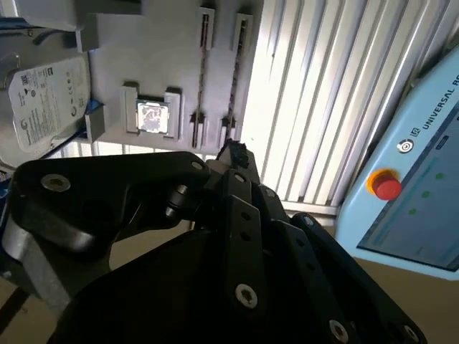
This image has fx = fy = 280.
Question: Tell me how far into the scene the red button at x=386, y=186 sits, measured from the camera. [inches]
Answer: Roughly 13 inches from the viewpoint.

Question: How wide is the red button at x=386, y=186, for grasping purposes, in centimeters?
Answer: About 3 centimeters.

